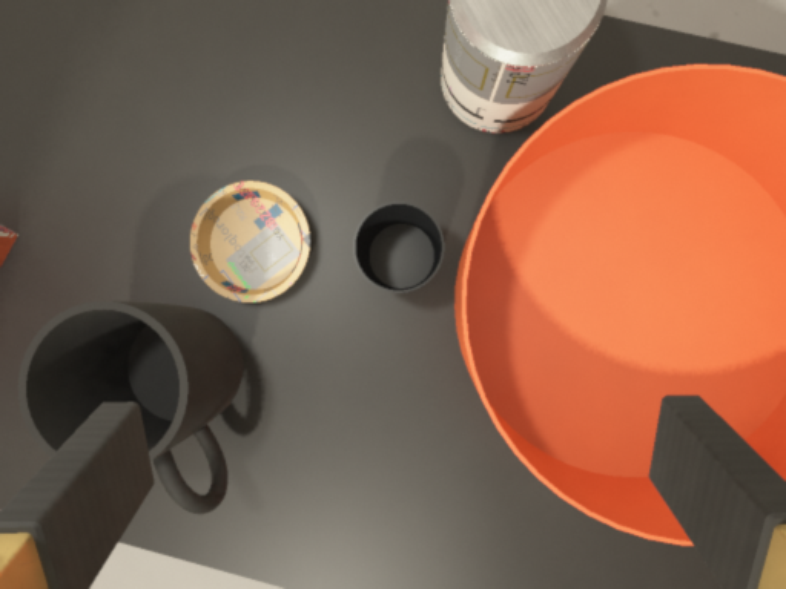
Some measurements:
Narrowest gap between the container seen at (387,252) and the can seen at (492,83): 70 mm
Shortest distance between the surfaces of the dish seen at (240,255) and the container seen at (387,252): 34 mm
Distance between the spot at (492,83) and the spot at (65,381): 282 mm
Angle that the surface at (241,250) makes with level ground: 0°
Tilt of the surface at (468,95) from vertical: 0°
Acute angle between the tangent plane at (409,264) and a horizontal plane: 0°
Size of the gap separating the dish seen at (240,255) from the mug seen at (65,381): 15 mm
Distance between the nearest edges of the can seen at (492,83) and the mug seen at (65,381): 202 mm
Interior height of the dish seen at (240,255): 13 mm
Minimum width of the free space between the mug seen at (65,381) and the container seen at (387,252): 95 mm
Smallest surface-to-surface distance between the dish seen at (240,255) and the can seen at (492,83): 117 mm
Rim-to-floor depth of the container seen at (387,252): 58 mm
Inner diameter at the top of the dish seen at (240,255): 69 mm
